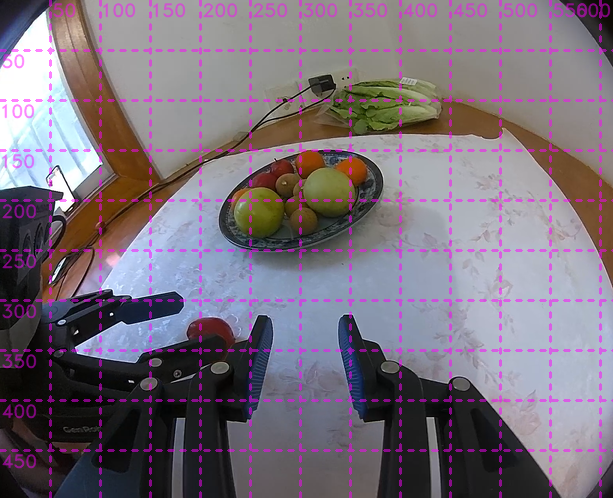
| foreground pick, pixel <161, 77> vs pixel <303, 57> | pixel <161, 77> |
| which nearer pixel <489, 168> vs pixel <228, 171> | pixel <489, 168> |
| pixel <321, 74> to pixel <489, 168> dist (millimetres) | 515 |
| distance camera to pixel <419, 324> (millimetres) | 137 |
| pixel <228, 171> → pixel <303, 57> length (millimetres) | 396 |
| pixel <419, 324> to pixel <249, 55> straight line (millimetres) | 638 |
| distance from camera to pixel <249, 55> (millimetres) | 439 |
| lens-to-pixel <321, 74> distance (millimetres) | 528 |
